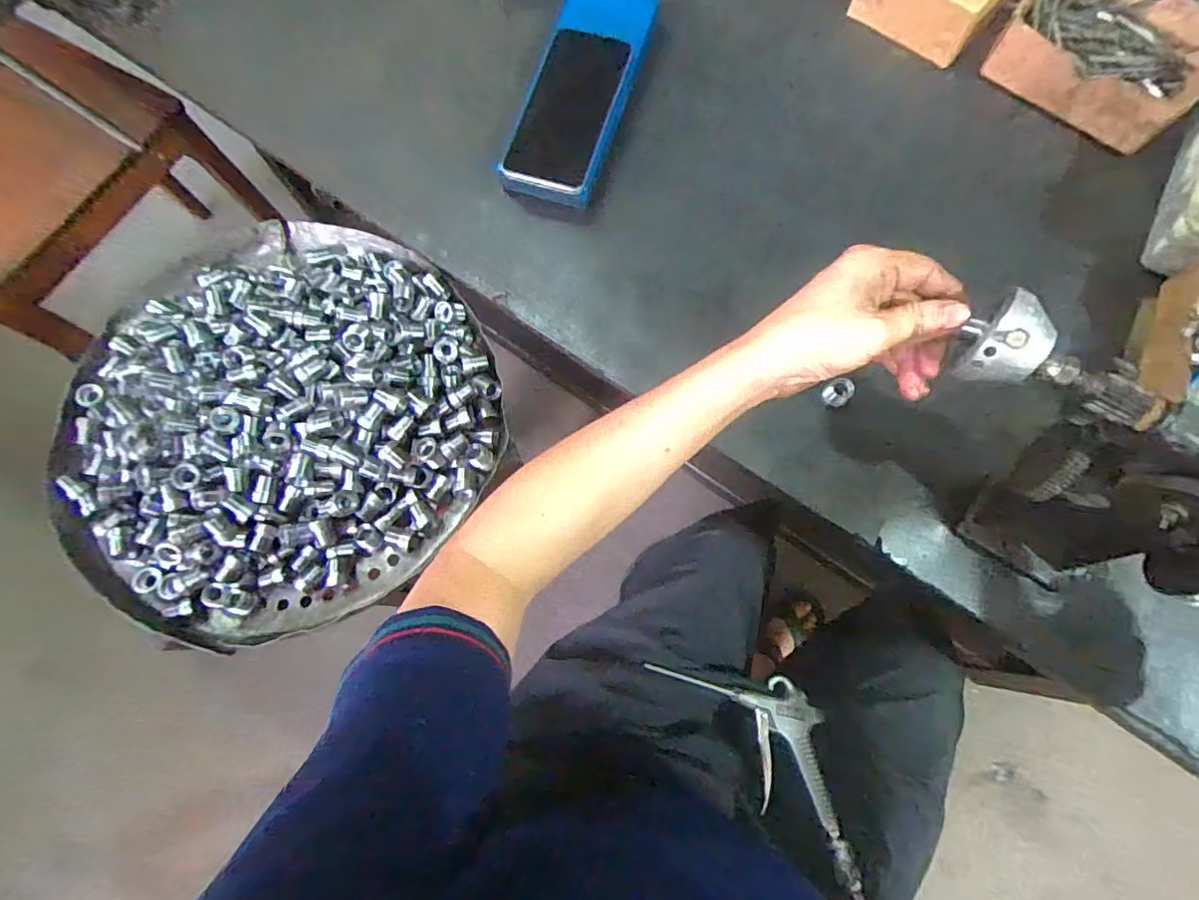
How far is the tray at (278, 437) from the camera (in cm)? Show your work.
Edge pixels: (51, 440), (510, 440)
Real size ~ 40.1 cm
Size in the image = 510 - 51 = 459 px
Focal length ~ 570 px
Distance = focal length * real size / size in the image = 570 * 40.1 / 459 = 49.8 cm
